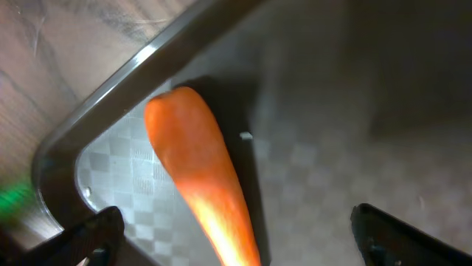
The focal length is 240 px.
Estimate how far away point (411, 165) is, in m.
0.126
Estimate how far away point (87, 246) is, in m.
0.074
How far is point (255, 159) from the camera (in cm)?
12.9
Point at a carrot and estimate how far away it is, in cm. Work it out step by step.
Location: (184, 133)
Opposite edges: (180, 192), (234, 169)
Apparent span = √((234 - 180)² + (192 - 169)²) = 59 px
True span ≈ 2.8 cm
Distance from the camera = focal length × true span / apparent span = 240 × 2.8 / 59 = 11.4 cm
